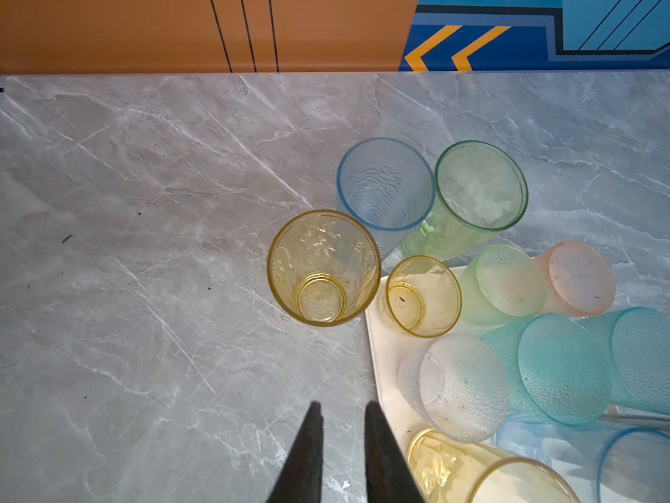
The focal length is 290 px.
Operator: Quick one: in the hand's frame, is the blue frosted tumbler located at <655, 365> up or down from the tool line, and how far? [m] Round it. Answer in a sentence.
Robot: For the arm to point straight at the blue frosted tumbler located at <655, 365>, its up/down shift in gripper coordinates is 0.10 meters down.
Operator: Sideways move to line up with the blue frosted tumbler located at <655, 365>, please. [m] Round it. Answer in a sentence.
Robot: The sideways correction needed to align the end effector with the blue frosted tumbler located at <655, 365> is 0.26 meters to the right.
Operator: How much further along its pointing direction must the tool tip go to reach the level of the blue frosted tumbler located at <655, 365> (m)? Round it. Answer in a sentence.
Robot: The forward distance from the fingertips along the approach axis to the blue frosted tumbler located at <655, 365> is 0.11 meters.
